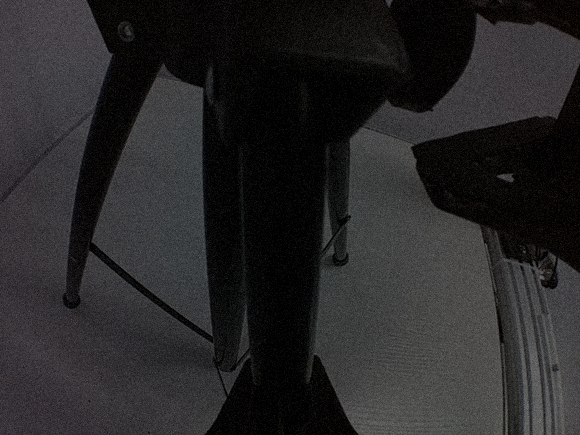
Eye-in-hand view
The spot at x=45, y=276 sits 0.270 m from the camera.
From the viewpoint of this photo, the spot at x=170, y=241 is 0.331 m away.
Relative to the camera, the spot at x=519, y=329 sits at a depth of 0.305 m.
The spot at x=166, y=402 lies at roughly 0.222 m from the camera.
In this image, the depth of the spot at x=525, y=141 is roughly 0.070 m.
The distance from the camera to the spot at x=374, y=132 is 0.553 m.
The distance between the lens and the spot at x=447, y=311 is 0.326 m.
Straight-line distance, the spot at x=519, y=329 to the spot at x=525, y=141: 0.383 m.
